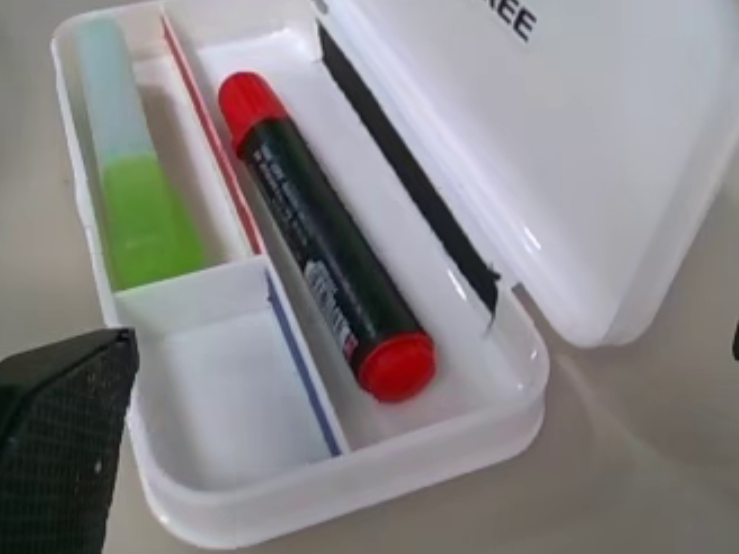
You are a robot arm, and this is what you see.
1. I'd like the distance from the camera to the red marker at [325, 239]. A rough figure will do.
191 mm
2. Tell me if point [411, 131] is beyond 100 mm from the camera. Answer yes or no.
Yes
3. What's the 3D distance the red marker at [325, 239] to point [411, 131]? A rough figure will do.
45 mm
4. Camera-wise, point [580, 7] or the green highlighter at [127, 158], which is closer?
Point [580, 7]
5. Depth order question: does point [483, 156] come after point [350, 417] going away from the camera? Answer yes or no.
Yes
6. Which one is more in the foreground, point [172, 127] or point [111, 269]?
Point [111, 269]
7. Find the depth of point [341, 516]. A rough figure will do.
162 mm
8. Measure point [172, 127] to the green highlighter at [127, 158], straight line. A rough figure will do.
37 mm
